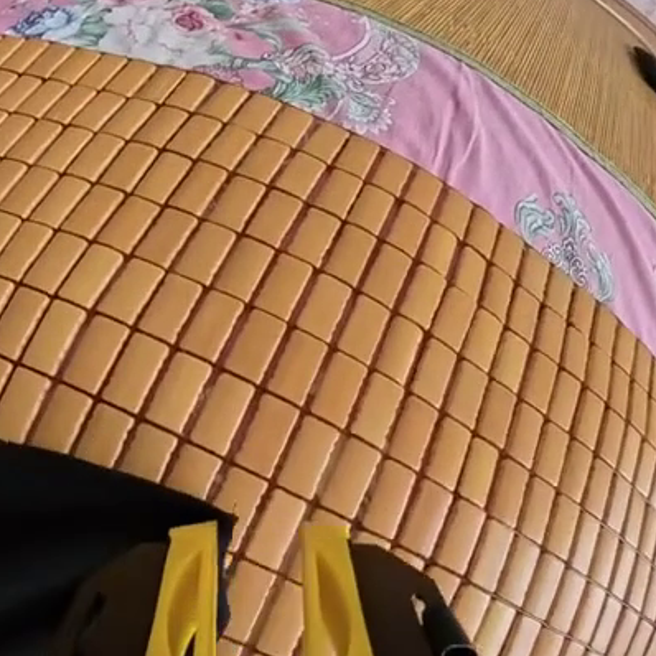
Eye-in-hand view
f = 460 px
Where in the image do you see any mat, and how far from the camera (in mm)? (127, 249), 240 mm
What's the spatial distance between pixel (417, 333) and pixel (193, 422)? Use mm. 134 mm
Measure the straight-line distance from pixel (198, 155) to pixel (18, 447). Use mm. 196 mm
